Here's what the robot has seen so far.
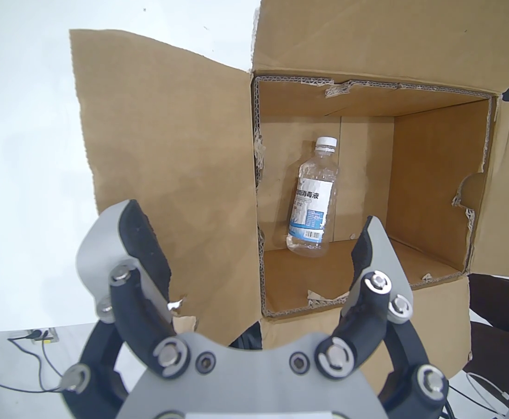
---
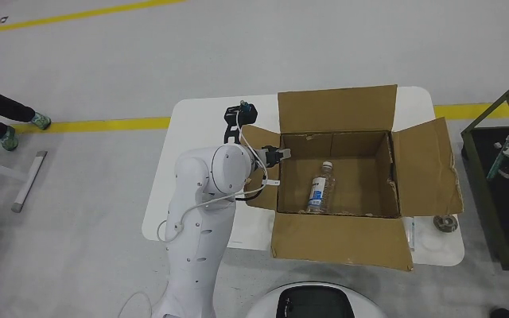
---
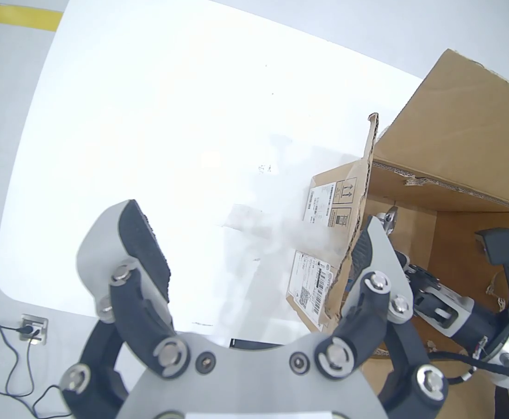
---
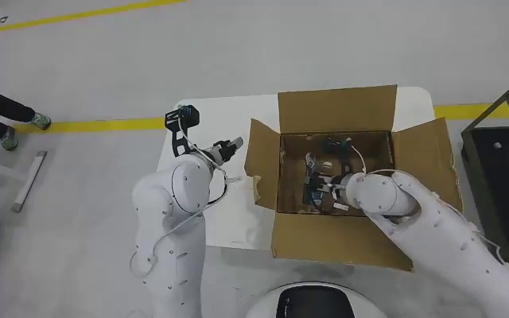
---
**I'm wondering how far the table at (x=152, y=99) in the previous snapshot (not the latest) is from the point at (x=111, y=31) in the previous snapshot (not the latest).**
They're about 140 mm apart.

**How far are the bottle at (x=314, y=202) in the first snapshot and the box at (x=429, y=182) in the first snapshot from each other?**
Straight line: 189 mm.

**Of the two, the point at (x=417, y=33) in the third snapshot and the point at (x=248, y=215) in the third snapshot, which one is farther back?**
The point at (x=417, y=33) in the third snapshot sits farther back.

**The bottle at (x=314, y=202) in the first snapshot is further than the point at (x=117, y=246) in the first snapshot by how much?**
The bottle at (x=314, y=202) in the first snapshot is farther by 229 mm.

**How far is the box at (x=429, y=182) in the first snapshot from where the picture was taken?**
It's about 330 mm away.

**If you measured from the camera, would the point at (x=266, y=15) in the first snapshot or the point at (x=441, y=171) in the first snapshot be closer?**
The point at (x=266, y=15) in the first snapshot is nearer.

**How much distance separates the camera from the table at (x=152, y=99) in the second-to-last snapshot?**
370 mm.

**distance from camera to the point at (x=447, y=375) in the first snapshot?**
Somewhere near 261 mm.

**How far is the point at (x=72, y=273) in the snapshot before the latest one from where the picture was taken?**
Maybe 355 mm.

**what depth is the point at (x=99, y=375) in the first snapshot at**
67 mm or so.

